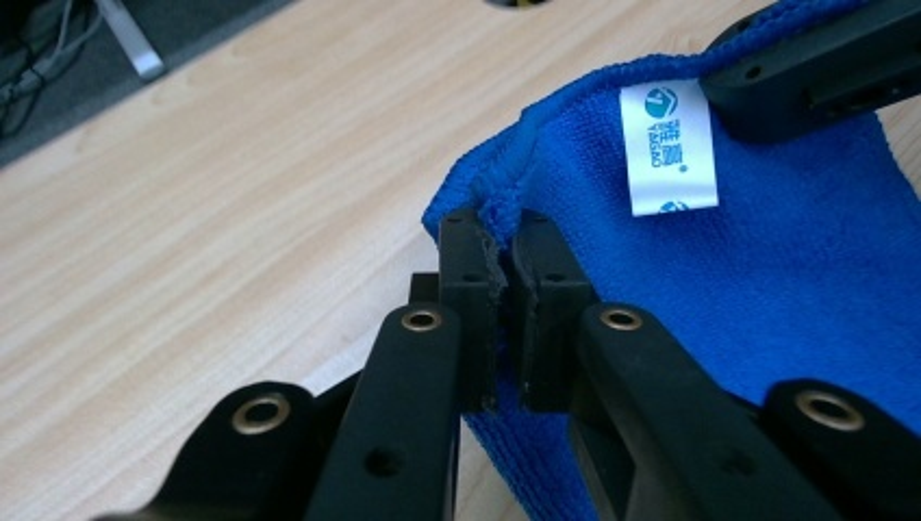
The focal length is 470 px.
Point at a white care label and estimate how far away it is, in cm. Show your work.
Location: (663, 105)
Edges: (662, 84), (675, 209)
Span in pixels = sqrt((675 - 662)^2 + (209 - 84)^2) = 126 px
Real span ≈ 3.0 cm
Distance from the camera = focal length * real span / span in pixels = 470 * 3.0 / 126 = 11.2 cm
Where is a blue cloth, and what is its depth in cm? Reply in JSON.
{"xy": [776, 276], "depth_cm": 13.2}
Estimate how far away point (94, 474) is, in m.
0.151
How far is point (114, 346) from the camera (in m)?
0.172
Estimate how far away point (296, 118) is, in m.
0.221
